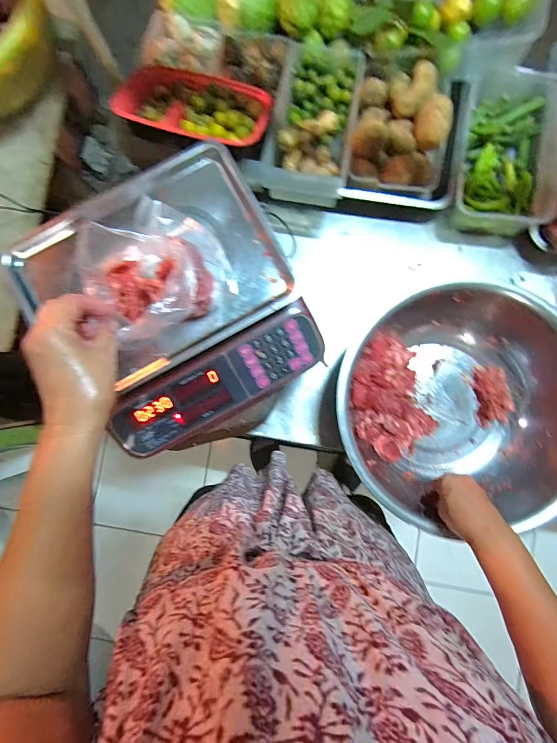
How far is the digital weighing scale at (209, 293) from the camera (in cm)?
48.7
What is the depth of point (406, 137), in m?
0.560
